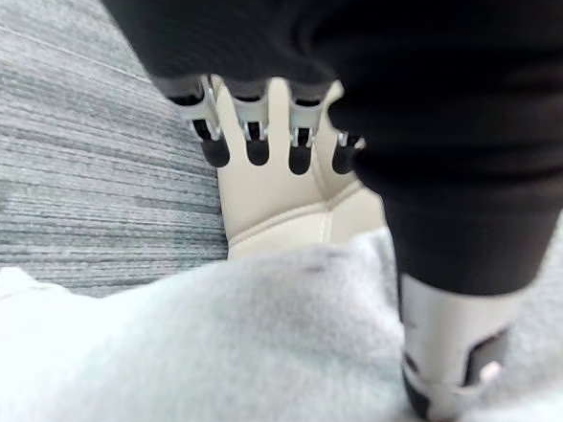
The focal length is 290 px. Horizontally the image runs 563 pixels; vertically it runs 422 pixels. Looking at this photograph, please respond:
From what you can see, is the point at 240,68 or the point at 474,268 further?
the point at 240,68

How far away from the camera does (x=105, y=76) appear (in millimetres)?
409

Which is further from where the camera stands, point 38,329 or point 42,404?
point 38,329

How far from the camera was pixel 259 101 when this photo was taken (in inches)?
5.22

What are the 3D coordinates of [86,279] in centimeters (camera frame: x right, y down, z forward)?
(-21.3, 7.6, 32.6)

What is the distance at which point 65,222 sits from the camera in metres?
0.330

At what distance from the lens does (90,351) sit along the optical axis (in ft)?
0.352

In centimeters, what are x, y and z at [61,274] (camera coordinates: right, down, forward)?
(-23.0, 6.7, 31.4)

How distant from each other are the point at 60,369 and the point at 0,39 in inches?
16.40

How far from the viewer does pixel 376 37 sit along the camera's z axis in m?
0.046

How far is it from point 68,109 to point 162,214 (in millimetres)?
163

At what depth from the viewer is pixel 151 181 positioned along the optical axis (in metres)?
0.406

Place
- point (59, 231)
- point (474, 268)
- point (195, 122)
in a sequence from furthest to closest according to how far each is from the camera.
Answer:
point (59, 231), point (195, 122), point (474, 268)

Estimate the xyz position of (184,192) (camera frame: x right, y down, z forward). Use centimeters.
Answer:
(-14.2, -2.6, 43.3)

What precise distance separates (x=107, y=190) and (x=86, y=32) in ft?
0.743

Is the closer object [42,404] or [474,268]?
[474,268]

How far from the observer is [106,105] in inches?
15.66

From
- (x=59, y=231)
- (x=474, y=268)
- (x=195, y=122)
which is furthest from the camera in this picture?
(x=59, y=231)

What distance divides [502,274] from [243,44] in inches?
2.74

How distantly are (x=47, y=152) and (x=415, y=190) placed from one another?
410mm

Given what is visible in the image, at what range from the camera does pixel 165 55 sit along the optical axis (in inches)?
2.92

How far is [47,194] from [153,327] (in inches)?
12.29

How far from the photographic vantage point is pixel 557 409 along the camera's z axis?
7.5cm
